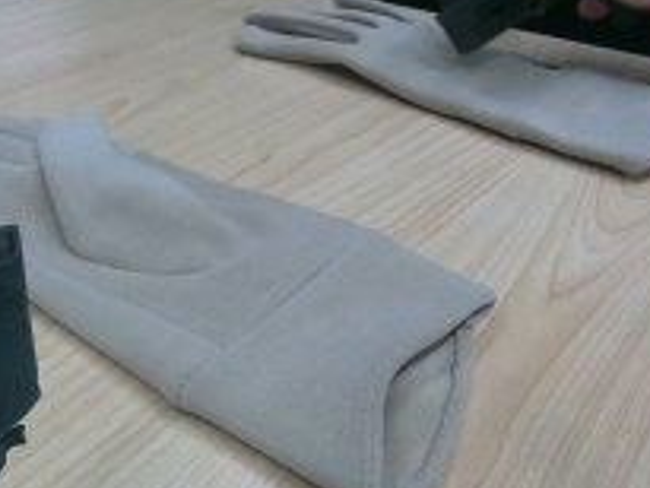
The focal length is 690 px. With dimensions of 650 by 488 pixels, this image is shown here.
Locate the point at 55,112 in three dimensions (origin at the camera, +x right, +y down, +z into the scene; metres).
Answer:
(-0.128, -0.063, 0.322)

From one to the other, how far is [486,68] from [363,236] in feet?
0.500

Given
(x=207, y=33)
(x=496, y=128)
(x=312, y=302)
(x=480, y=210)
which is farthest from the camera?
(x=207, y=33)

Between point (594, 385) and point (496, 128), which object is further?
point (496, 128)

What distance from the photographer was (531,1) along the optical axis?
0.300m

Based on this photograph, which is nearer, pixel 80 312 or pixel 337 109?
pixel 80 312

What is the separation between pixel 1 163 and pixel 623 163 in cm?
23.9

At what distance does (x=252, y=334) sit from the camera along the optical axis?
0.639 feet

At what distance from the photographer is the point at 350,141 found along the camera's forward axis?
0.299 m

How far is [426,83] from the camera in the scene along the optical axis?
1.078 ft

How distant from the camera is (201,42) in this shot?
40.8cm

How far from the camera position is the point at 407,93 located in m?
0.330

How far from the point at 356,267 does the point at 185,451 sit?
0.085 metres

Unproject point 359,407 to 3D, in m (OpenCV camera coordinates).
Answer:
(0.009, 0.041, 0.173)

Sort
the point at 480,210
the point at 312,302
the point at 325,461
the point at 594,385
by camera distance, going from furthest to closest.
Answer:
the point at 480,210, the point at 312,302, the point at 594,385, the point at 325,461

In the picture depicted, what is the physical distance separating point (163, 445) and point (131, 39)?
1.021ft

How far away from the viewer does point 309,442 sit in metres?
0.163

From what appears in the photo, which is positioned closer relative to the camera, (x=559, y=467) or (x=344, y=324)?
(x=559, y=467)

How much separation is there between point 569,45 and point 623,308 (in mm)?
243

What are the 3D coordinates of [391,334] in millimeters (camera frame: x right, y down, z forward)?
(19, 26, 197)

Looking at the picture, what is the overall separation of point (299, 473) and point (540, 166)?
0.580 ft

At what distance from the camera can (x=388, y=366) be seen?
0.610 ft

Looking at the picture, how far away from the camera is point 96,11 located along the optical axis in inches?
18.15
